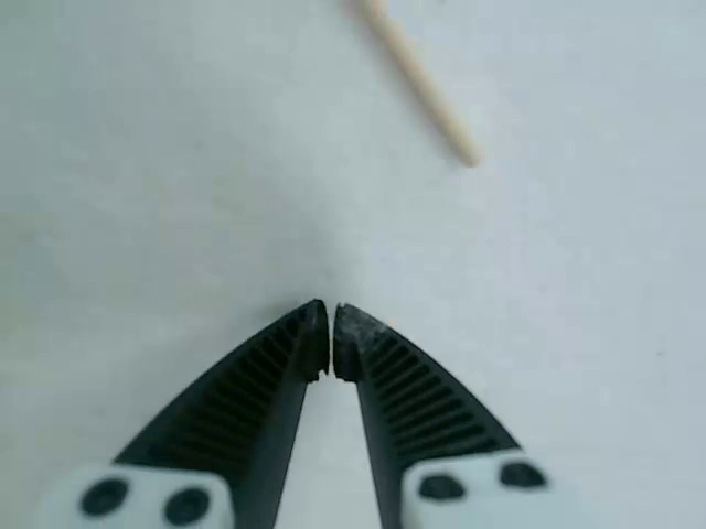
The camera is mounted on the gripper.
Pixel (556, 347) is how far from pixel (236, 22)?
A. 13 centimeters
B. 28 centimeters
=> A. 13 centimeters
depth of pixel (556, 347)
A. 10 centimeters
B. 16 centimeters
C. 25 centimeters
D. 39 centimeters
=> B. 16 centimeters
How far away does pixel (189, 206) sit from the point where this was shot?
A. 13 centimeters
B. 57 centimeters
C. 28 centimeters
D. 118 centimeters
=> A. 13 centimeters
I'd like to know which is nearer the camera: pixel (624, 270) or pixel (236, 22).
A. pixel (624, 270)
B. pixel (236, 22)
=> B. pixel (236, 22)
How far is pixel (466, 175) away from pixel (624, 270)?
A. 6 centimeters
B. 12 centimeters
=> A. 6 centimeters
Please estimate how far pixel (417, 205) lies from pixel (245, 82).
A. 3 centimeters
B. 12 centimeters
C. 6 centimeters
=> C. 6 centimeters
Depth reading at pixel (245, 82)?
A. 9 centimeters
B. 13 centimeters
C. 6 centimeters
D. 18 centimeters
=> B. 13 centimeters
